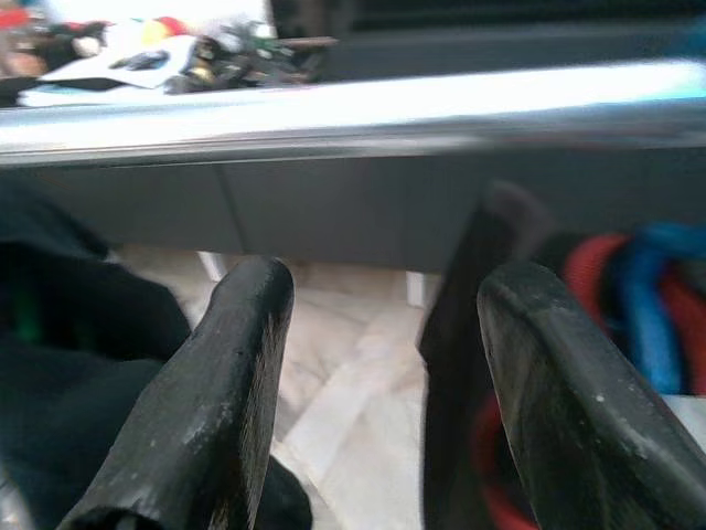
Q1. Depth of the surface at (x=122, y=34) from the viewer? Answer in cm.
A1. 103.6 cm.

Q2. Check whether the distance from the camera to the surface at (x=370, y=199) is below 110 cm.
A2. Yes.

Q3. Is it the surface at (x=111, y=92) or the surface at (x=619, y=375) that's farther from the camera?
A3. The surface at (x=111, y=92).

